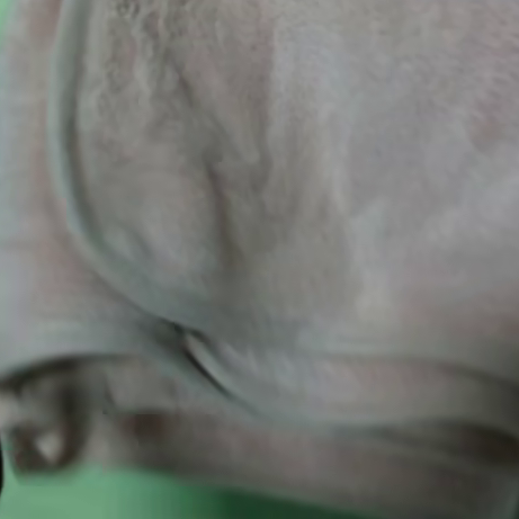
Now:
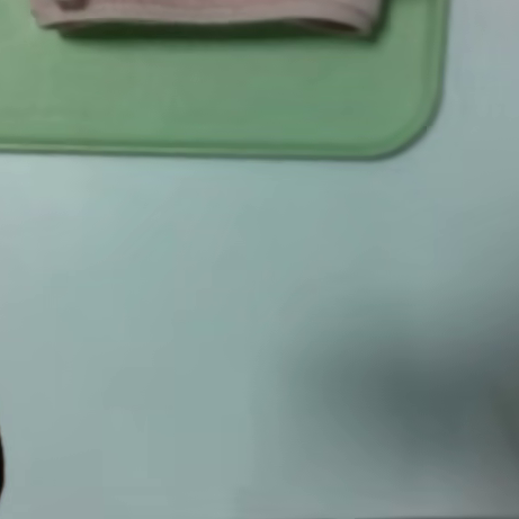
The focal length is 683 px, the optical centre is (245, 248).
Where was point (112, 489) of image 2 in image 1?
out of view
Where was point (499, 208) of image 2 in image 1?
out of view
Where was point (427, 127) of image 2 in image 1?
out of view
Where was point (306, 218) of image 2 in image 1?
out of view
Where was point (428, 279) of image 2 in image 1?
out of view
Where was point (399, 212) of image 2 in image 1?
out of view
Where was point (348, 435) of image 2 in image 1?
out of view
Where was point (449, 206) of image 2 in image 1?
out of view
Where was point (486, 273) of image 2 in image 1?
out of view
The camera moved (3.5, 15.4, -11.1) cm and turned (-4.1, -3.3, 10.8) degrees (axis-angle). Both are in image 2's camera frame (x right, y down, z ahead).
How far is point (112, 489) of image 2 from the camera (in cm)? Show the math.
Same point in image 1: out of view, so can't triangulate
Estimated depth ≈ 36.7 cm
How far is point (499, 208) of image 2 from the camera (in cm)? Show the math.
Same point in image 1: out of view, so can't triangulate
Estimated depth ≈ 33.8 cm
